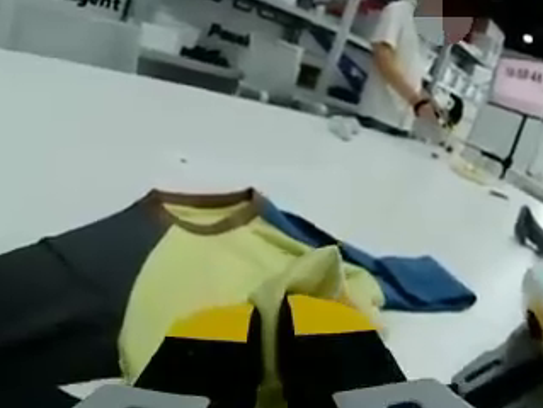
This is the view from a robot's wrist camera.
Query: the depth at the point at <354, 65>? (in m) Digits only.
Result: 3.519
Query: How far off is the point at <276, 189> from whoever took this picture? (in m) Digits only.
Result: 0.567
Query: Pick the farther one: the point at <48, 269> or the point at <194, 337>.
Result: point at <48, 269>
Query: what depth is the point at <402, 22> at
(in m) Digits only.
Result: 1.499
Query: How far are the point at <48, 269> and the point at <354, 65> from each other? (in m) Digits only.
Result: 3.753
